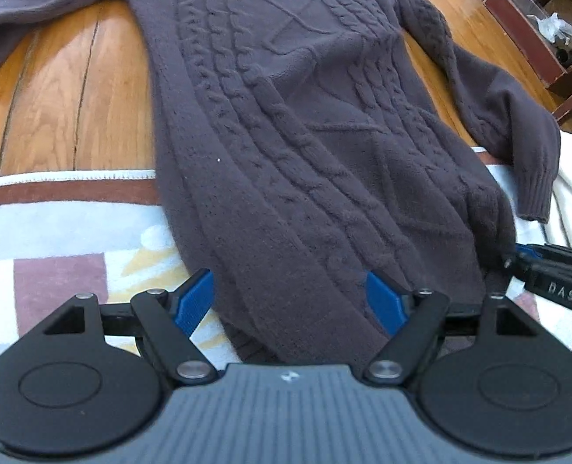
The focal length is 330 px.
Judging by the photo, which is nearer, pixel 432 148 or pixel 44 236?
pixel 44 236

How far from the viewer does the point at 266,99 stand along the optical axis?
10.04 inches

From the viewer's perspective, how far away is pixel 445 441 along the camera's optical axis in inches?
1.72

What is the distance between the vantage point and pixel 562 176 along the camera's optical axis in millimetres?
359

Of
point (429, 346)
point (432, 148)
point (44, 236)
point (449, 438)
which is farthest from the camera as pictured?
point (432, 148)

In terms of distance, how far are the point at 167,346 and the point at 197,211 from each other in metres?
0.15

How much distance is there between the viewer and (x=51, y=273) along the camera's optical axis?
182mm

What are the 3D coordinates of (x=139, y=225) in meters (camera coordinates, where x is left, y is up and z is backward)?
(0.102, 0.004, -0.213)

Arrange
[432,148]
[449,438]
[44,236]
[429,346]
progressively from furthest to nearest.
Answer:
[432,148]
[44,236]
[429,346]
[449,438]

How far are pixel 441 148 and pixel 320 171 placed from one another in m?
0.16

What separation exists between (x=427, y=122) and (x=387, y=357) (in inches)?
12.66

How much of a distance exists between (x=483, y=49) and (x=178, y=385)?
0.86 m

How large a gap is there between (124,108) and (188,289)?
19.7 centimetres

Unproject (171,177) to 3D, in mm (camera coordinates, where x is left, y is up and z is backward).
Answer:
(80, 37, -218)

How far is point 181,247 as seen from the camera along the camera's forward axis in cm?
21.1

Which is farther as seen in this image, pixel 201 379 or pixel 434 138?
pixel 434 138

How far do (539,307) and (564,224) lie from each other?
13.2 cm

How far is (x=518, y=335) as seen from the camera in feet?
0.25

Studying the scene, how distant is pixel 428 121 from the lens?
1.062 ft

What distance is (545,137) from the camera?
1.043ft

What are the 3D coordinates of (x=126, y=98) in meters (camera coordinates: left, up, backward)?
(0.136, 0.112, -0.240)

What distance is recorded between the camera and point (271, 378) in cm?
6.3
